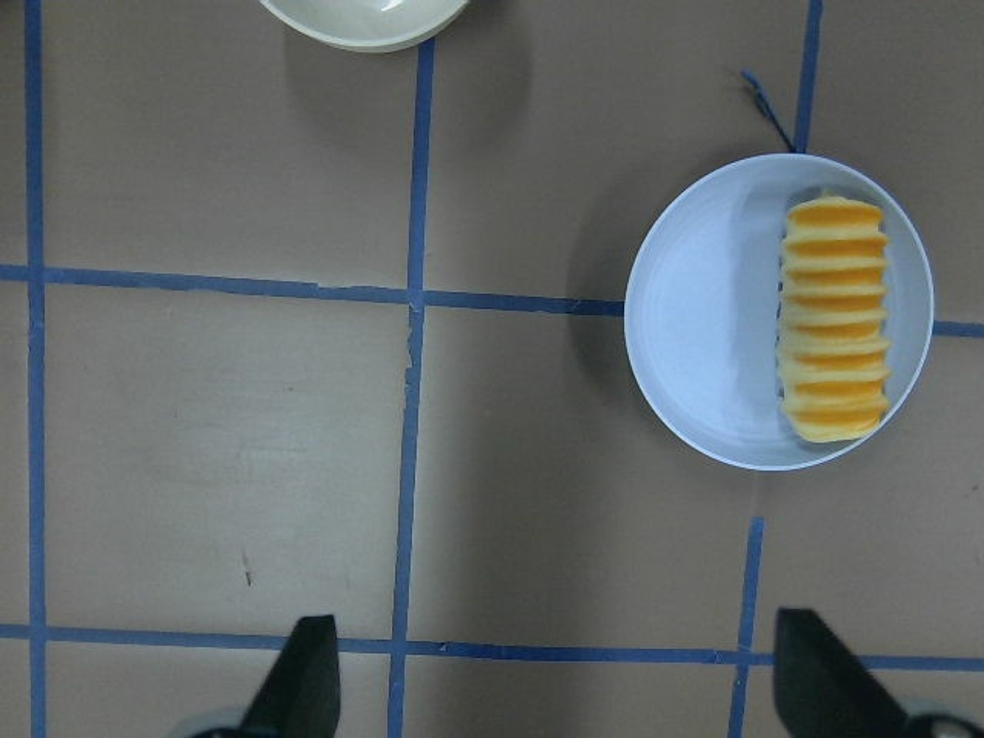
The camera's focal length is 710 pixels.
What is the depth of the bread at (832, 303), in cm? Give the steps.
Actual span ≈ 15.3 cm
Edge pixels: (832, 196), (832, 440)
Span in the image = 440 − 196 = 244 px
Depth = focal length × actual span ÷ span in the image = 710 × 15.3 ÷ 244 = 44.5 cm
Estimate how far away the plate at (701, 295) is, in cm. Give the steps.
Actual span ≈ 20.1 cm
Edge pixels: (778, 154), (778, 469)
Span in the image = 469 − 154 = 315 px
Depth = focal length × actual span ÷ span in the image = 710 × 20.1 ÷ 315 = 45.3 cm
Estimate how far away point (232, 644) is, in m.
0.485
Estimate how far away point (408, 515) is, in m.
0.481
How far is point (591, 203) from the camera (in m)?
0.465
